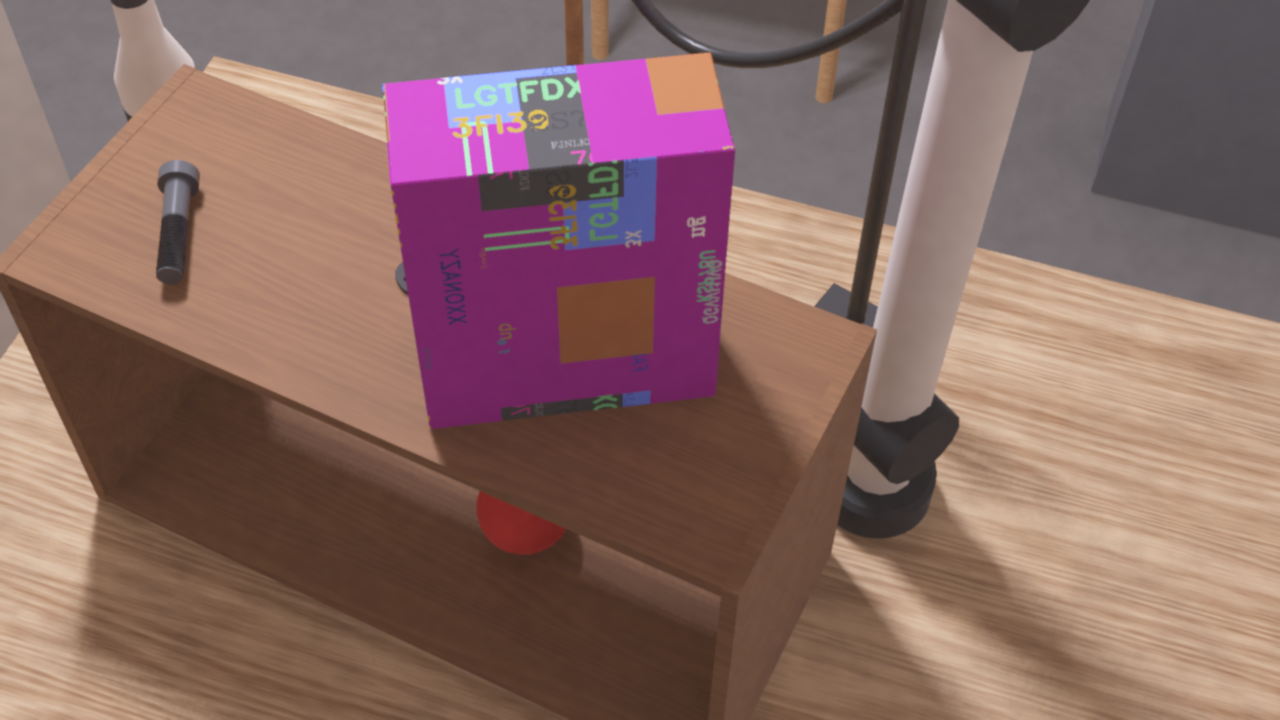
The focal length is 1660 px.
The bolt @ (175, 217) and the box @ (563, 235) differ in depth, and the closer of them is the box.
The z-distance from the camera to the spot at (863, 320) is 1.24 m.
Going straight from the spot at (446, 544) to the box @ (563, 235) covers 0.41 m.
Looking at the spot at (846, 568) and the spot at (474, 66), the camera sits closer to the spot at (846, 568).
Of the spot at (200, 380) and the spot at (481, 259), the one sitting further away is the spot at (200, 380).
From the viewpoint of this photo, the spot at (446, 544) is 1.16 m away.
